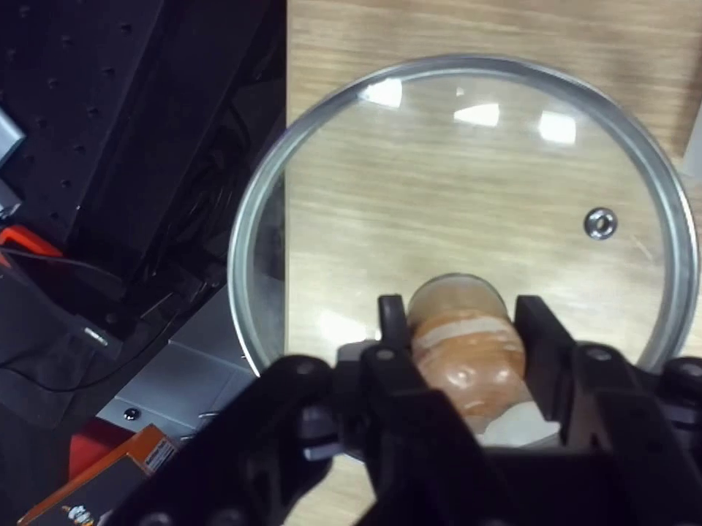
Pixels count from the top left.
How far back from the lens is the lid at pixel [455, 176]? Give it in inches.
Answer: 10.2
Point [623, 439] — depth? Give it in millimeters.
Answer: 90
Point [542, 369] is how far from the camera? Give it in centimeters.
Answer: 14.6
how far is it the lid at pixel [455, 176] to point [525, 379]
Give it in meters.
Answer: 0.127
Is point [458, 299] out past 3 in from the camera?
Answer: yep
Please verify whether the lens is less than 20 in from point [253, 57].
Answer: yep
